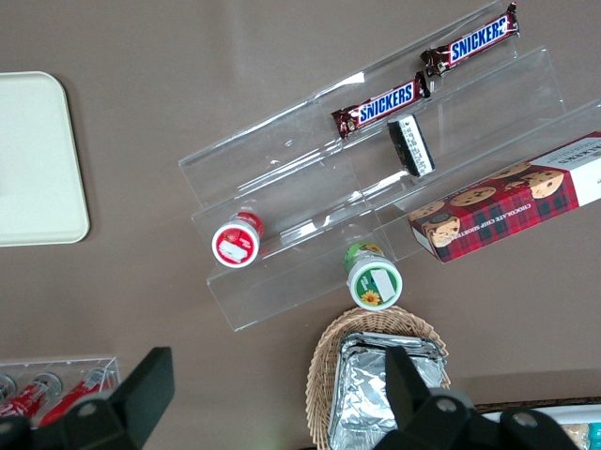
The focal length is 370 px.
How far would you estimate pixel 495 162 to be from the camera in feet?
1.834

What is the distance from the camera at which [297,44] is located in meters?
0.527

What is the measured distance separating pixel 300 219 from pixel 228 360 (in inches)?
10.91

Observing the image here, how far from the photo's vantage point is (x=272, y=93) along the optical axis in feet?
1.773

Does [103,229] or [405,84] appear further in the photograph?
[103,229]

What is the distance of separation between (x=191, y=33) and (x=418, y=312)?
1.807ft

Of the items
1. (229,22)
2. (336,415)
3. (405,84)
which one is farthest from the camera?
(336,415)

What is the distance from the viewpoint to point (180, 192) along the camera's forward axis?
1.876ft

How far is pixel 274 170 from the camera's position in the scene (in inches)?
21.91

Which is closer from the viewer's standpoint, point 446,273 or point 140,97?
point 140,97

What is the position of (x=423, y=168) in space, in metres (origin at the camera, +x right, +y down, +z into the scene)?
(0.138, -0.064, 0.441)

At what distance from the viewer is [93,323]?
24.89 inches

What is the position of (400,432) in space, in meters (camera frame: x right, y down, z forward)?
(0.022, 0.050, 0.088)

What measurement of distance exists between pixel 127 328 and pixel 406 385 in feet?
2.068

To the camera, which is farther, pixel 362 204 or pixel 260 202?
pixel 260 202

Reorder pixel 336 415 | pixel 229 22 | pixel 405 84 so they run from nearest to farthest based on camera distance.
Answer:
pixel 405 84 < pixel 229 22 < pixel 336 415

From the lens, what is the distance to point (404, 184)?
1.835 feet

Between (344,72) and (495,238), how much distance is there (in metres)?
0.313

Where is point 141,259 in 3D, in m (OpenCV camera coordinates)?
(-0.265, 0.060, 0.600)

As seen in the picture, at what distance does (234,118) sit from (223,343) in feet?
1.216

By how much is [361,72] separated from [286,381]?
516 millimetres

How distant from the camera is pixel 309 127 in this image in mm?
545

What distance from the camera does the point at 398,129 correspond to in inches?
17.25
